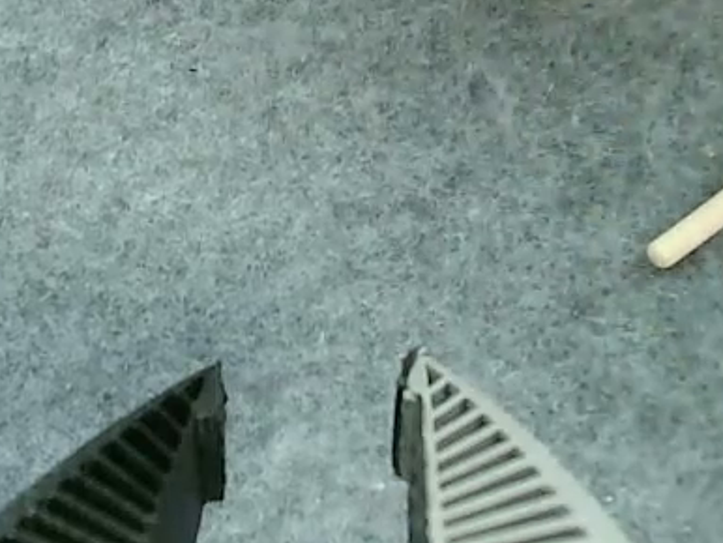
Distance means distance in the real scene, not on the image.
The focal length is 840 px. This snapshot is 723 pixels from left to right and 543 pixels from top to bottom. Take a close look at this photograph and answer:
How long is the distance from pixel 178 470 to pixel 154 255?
0.246 ft

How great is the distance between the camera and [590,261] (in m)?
0.168

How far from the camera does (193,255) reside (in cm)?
17.4

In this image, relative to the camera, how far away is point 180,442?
11.1 cm

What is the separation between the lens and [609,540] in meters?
0.094

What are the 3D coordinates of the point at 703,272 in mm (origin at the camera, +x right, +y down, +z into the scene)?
(63, 0, 166)

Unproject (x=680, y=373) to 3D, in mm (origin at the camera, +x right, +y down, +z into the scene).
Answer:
(58, 19, 163)

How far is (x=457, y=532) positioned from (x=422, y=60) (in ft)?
0.362

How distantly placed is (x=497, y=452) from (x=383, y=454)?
2.32 inches

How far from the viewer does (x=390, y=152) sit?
175 mm

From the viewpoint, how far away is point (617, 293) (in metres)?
0.167

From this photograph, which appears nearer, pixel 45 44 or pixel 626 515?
pixel 626 515

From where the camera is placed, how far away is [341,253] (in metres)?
0.172

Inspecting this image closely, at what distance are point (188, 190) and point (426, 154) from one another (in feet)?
0.165

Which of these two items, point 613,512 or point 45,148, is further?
point 45,148

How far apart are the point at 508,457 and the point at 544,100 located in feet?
0.294

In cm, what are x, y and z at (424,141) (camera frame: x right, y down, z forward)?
(1.3, -2.7, 17.5)

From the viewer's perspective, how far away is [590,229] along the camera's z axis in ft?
0.555

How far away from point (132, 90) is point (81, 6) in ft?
0.081

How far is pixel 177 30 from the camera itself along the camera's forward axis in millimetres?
183
